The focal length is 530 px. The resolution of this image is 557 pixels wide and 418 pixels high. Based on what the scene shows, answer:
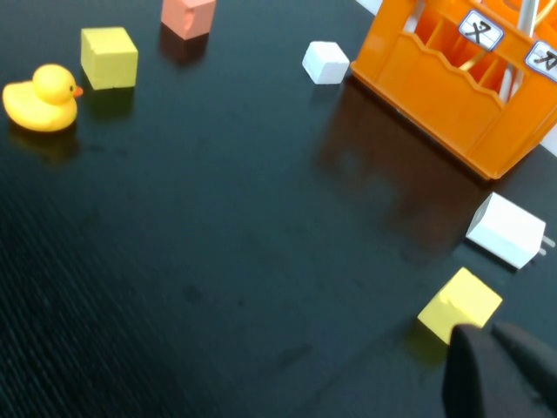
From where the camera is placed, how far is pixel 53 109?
377mm

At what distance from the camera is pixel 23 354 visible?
284 millimetres

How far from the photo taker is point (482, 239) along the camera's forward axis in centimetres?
44.2

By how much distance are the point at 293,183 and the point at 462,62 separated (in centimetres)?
23.2

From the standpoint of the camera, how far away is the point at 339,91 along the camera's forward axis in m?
0.529

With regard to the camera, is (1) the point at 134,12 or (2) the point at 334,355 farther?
(1) the point at 134,12

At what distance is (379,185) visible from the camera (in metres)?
0.458

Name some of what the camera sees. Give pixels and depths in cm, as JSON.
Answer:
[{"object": "yellow toy duck", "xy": [42, 97], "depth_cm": 37.1}]

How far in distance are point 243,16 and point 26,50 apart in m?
0.227

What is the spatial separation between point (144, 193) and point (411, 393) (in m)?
0.224

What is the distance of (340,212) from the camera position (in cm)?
42.3

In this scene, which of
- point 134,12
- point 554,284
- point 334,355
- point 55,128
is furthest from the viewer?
point 134,12

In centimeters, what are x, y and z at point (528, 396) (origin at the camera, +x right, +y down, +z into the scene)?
(4.0, 2.8, 8.6)

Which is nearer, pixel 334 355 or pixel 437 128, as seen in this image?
pixel 334 355

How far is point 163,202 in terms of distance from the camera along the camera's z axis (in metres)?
0.376

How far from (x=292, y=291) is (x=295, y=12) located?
37.0cm

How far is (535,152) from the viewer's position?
569mm

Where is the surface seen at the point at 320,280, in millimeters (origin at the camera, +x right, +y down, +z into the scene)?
(31, 43, 374)
